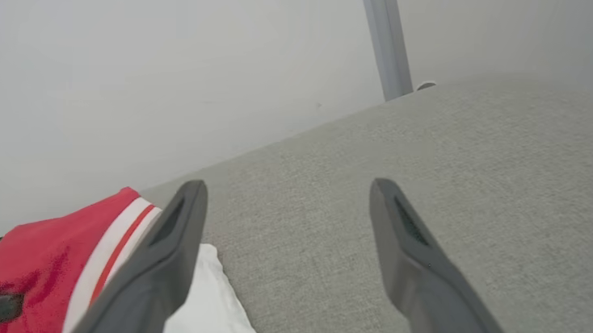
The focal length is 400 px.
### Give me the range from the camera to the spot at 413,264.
The spot at 413,264 has a depth from the camera of 8.0 cm.

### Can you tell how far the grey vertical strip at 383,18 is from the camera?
By my estimate, the grey vertical strip at 383,18 is 62.8 cm from the camera.

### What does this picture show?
A gripper's two dark fingers are over a speckled grey surface, with red and white fabric at the lower left and a pale wall with a grey vertical strip behind.

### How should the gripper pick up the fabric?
Pinch a raised fold and lift gently.

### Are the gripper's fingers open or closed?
The fingers are open, with a clear gap between them.

